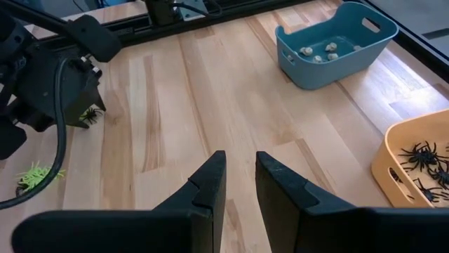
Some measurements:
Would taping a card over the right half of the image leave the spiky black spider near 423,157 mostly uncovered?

no

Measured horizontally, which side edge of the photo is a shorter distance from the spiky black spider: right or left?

right

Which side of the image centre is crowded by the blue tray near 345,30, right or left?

right

